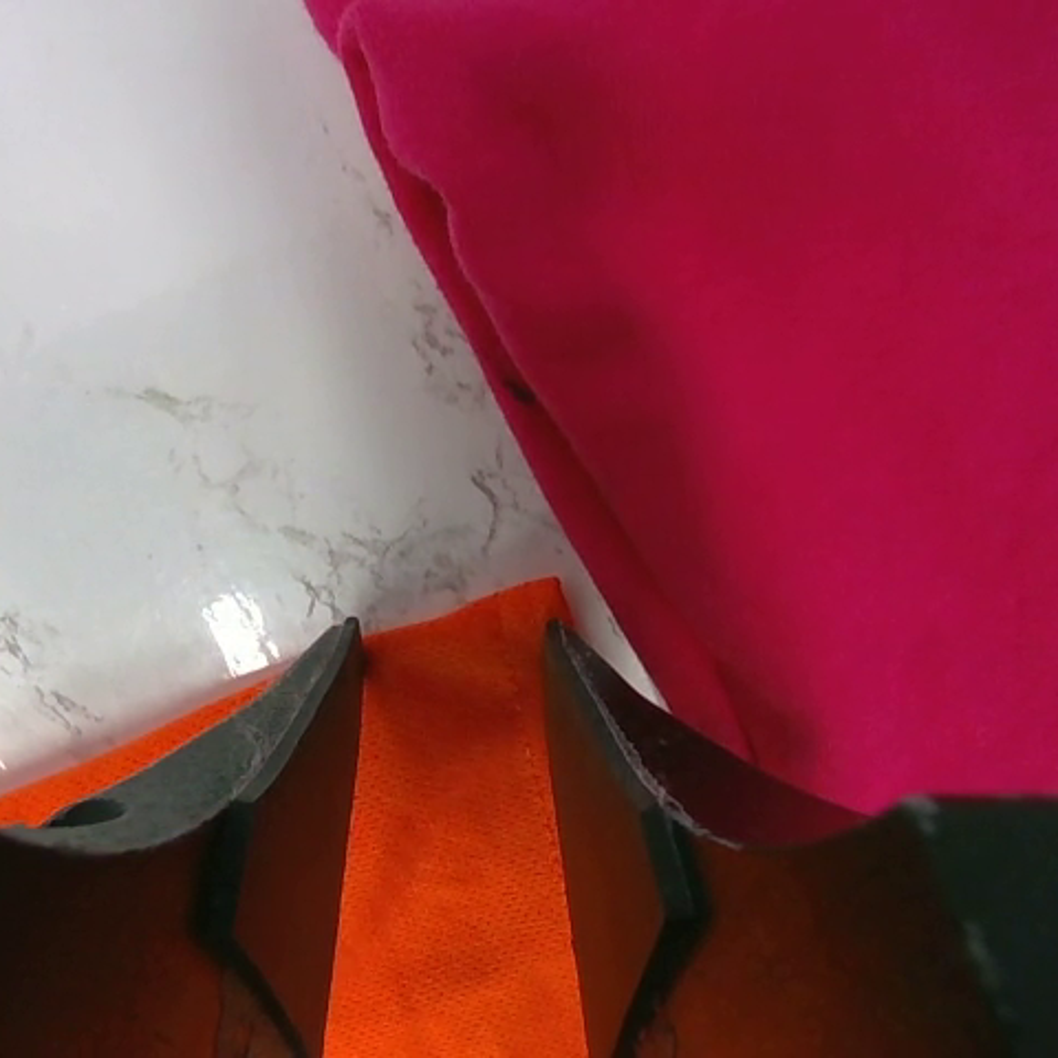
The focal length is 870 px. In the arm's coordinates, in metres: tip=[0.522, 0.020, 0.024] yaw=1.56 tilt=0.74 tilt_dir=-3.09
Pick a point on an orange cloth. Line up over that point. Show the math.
Orange cloth: pixel (452, 847)
Where the gripper would land: (451, 643)
Gap right in the image ≈ -0.001 m
Gap up in the image ≈ -0.039 m
Image right, in the arm's axes = (cos(yaw), sin(yaw)) = (cos(1.56), sin(1.56)) = (0.011, 1.000)
Image up, in the arm's axes = (-sin(yaw), cos(yaw)) = (-1.000, 0.011)
Move = gap right · image right + gap up · image up = -0.001 · (0.011, 1.000) + (-0.039) · (-1.000, 0.011) = (0.039, -0.001) m
New position = tip + move = (0.522, 0.020) + (0.039, -0.001) = (0.561, 0.019) m
Distance to move = √(0.039² + (-0.001)²) = 0.039 m
Already lined up (within 0.02 m)? 0.039 ≥ 0.02, so no
